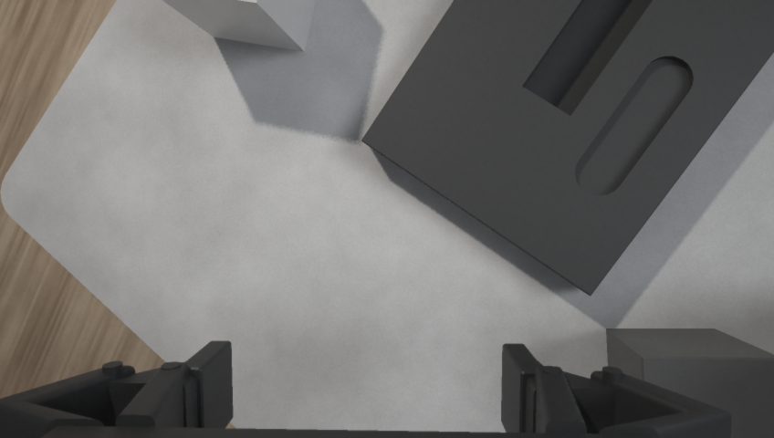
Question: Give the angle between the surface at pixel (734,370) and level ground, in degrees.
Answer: 0 degrees

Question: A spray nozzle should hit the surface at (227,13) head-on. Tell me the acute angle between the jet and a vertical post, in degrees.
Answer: 90 degrees

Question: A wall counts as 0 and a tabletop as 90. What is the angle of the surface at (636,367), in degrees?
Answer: 0 degrees

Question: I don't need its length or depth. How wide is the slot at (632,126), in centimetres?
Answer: 2 cm

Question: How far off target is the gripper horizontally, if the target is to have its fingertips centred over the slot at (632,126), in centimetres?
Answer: 13 cm

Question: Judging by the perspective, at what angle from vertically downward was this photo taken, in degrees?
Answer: 11 degrees

